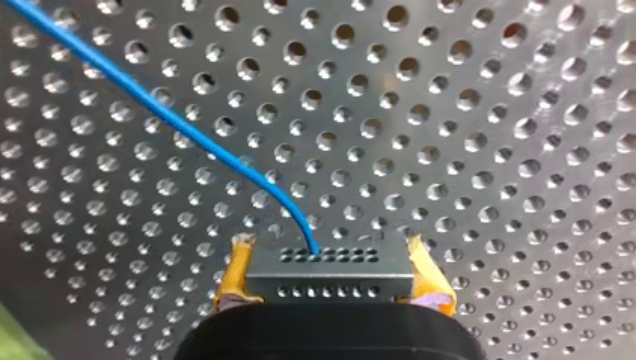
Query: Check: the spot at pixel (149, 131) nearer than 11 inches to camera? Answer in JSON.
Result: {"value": true}
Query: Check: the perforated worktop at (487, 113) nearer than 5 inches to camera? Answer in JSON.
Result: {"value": false}
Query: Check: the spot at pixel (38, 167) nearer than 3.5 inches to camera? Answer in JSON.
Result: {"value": false}
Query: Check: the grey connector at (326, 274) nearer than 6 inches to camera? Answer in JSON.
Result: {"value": true}
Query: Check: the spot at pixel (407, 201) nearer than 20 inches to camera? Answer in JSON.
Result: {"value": true}
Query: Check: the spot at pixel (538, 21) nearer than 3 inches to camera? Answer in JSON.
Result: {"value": false}
